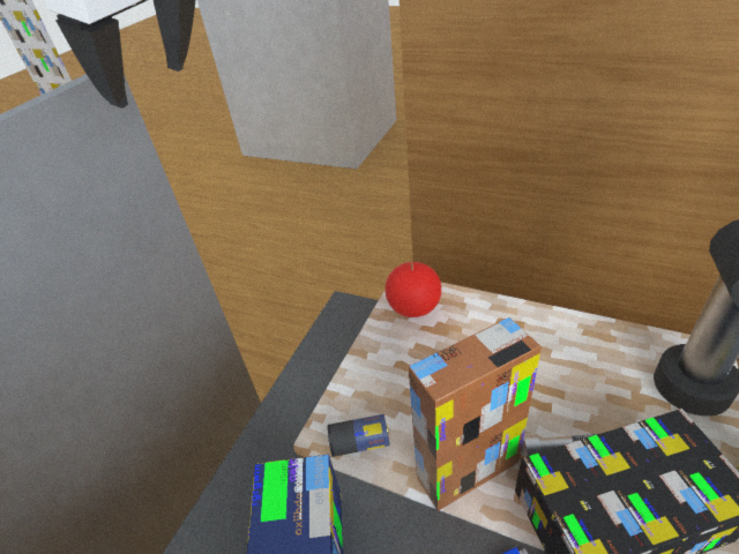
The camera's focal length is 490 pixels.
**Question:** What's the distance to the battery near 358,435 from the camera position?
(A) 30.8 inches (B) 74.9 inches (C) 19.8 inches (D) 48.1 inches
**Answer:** (C)

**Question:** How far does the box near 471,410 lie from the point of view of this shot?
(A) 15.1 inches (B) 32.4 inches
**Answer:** (A)

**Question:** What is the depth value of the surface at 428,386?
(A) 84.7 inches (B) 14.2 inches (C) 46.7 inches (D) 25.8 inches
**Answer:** (B)

